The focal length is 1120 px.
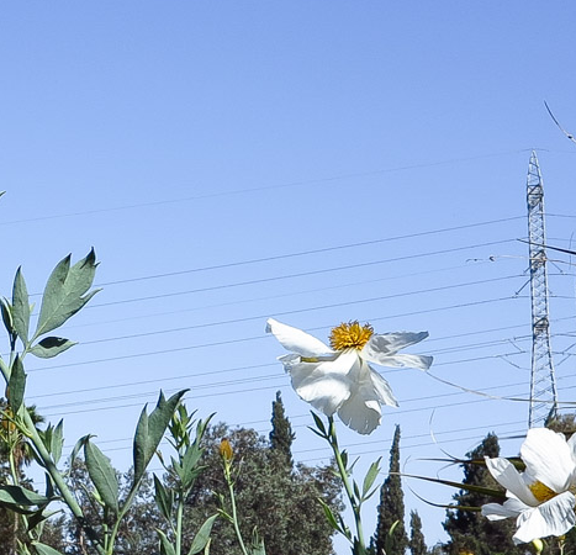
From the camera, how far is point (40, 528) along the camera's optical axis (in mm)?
956

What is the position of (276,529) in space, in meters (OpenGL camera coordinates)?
(-0.25, -5.91, -25.93)

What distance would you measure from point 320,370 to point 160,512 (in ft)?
0.75

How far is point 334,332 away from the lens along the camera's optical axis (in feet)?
3.98

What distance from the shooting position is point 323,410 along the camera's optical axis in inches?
45.5

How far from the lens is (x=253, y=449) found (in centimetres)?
2992

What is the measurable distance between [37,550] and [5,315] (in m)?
0.21

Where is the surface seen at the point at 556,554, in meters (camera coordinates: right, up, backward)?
(0.52, -0.54, -2.17)

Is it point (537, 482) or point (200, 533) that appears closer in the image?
point (200, 533)

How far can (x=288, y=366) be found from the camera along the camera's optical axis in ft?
3.81

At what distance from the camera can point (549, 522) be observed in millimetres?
1210

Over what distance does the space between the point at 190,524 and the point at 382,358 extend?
24477mm

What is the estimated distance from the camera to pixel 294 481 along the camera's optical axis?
2760cm

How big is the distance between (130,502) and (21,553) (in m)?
0.15

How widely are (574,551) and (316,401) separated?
2.13m

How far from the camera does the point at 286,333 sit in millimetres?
1177

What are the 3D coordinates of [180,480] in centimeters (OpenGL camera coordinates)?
(-10, -18, -99)

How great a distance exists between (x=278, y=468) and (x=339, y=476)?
2773 cm

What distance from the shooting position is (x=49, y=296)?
0.97 m
